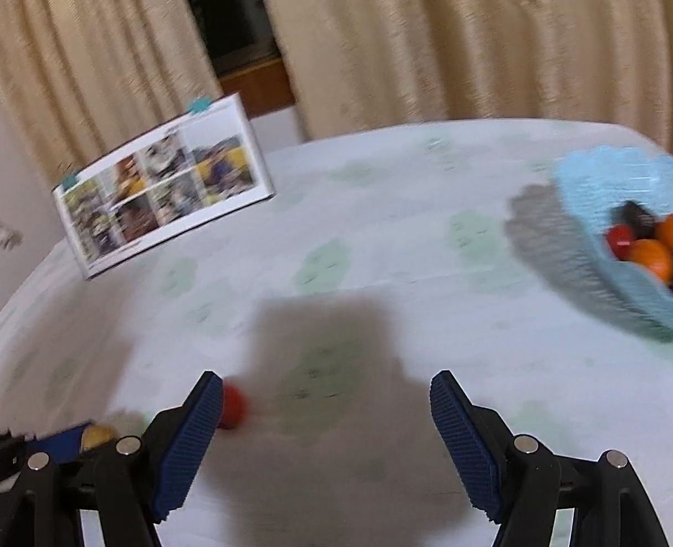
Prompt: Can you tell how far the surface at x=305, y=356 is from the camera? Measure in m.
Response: 0.204 m.

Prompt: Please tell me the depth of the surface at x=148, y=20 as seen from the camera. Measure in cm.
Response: 47.3 cm.

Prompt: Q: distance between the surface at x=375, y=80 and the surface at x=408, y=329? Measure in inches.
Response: 22.2 in.

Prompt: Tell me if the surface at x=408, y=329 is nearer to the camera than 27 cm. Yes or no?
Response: Yes.

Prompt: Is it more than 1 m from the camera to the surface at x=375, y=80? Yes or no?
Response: No.

